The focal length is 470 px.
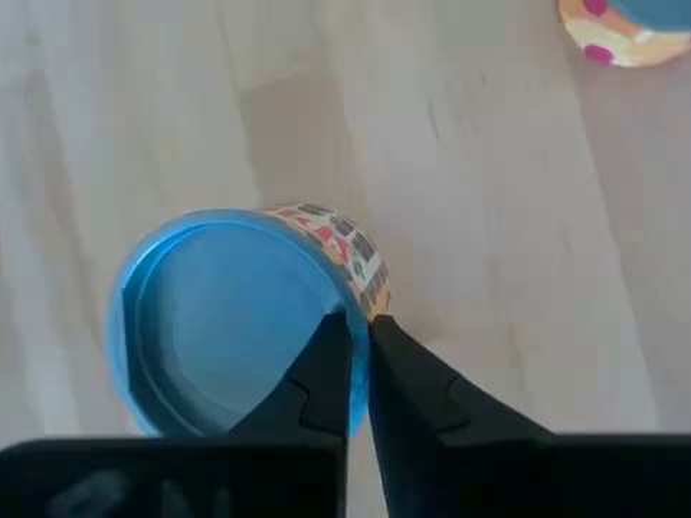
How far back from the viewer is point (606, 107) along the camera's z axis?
0.630 ft

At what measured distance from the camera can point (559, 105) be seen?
19.4 centimetres

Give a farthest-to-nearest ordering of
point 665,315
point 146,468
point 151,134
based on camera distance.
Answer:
point 151,134 > point 665,315 > point 146,468

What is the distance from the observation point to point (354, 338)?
88 millimetres

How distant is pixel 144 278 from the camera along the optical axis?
0.11 meters

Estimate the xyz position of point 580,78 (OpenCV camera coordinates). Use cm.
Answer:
(9.5, -7.3, 19.3)

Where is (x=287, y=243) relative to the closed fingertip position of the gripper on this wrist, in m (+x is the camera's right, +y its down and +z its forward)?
(-0.018, -0.021, -0.003)

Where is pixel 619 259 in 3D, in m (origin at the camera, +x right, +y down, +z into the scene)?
(0.110, 0.000, 0.193)

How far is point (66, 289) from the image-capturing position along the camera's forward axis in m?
0.22

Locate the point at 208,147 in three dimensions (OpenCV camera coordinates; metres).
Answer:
(-0.064, -0.052, 0.212)

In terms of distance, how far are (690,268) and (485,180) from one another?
0.281 feet

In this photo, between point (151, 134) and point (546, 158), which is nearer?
point (546, 158)

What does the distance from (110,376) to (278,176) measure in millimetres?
128

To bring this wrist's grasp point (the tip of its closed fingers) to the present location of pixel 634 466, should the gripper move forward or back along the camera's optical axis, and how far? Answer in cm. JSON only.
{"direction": "back", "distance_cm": 7.5}

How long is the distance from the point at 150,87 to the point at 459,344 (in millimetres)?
185

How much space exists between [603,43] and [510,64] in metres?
0.03

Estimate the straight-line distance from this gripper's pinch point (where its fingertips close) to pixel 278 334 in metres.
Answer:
0.02

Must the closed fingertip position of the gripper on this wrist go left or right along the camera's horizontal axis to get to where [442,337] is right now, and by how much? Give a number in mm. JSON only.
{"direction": "right", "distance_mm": 37}

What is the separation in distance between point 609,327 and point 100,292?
0.23m

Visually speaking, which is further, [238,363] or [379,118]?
[379,118]

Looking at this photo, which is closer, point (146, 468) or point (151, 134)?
point (146, 468)

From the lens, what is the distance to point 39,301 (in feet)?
0.74

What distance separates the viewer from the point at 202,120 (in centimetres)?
21.2

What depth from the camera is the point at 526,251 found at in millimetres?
197

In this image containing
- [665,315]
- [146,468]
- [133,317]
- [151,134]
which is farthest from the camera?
[151,134]

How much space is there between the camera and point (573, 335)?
0.642 feet
